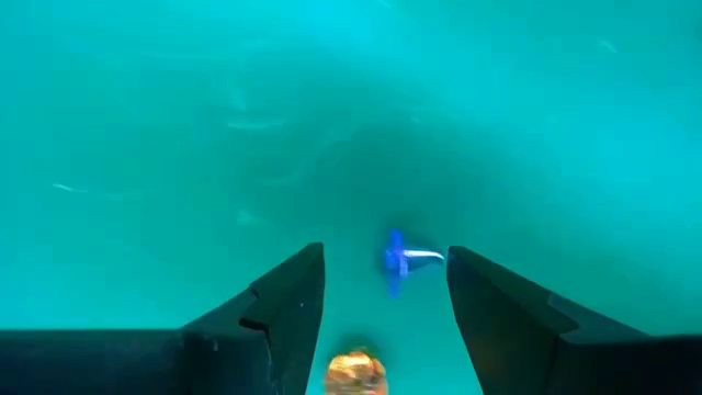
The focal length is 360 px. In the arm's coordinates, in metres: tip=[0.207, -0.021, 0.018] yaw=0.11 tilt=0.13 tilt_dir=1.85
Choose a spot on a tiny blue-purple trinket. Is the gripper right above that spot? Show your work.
Tiny blue-purple trinket: at (396, 261)
Spot straight below the gripper: (385, 240)
Error right in the picture ~ 0.004 m
Error up in the picture ~ -0.009 m
Picture right, in the arm's axes = (cos(yaw), sin(yaw)) = (cos(0.11), sin(0.11)) = (0.994, 0.110)
Picture up, in the arm's axes = (-sin(yaw), cos(yaw)) = (-0.110, 0.994)
Move = error right * picture right + error up * picture up = 0.004 * (0.994, 0.110) + (-0.009) * (-0.110, 0.994) = (0.005, -0.009) m
New position = tip + move = (0.207, -0.021) + (0.005, -0.009) = (0.212, -0.030) m
Length of the move = sqrt(0.005**2 + (-0.009)**2) = 0.010 m
Lined up (within 0.02 m)? 0.010 < 0.02, so yes
